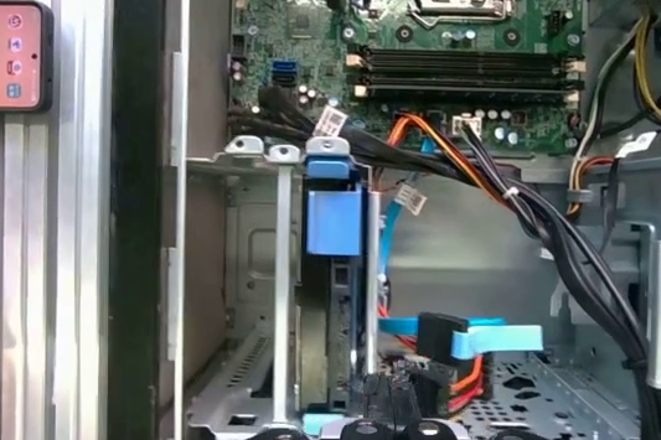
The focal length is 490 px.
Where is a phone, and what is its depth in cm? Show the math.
Location: (5, 56)
Edges: (6, 0), (6, 110)
Apparent size = 110 - 0 = 110 px
True size ≈ 7.8 cm
Depth = focal length × true size / apparent size = 490 × 7.8 / 110 = 34.7 cm
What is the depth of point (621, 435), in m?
0.224
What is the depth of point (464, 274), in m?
0.360
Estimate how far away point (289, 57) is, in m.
0.339
